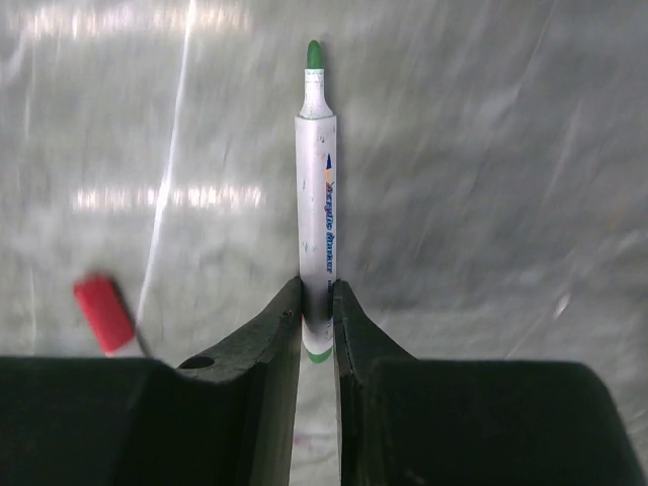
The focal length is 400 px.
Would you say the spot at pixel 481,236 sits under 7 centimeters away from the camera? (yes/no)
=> no
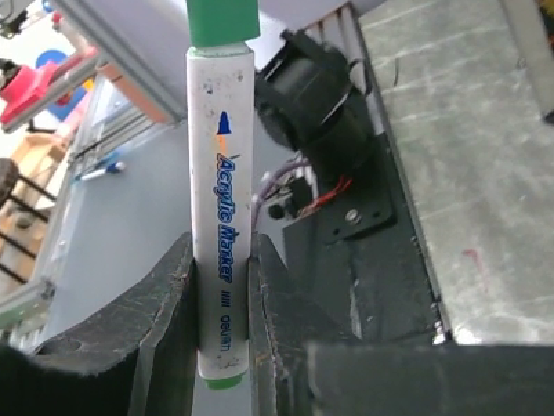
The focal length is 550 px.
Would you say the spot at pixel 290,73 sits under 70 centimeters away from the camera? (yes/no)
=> yes
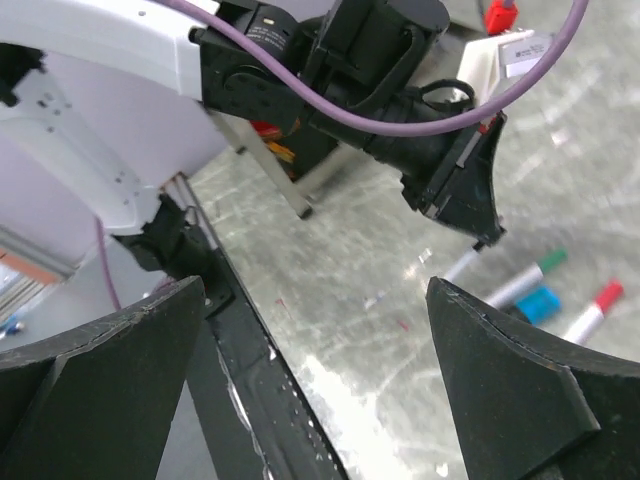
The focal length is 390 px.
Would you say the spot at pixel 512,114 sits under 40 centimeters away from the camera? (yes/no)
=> no
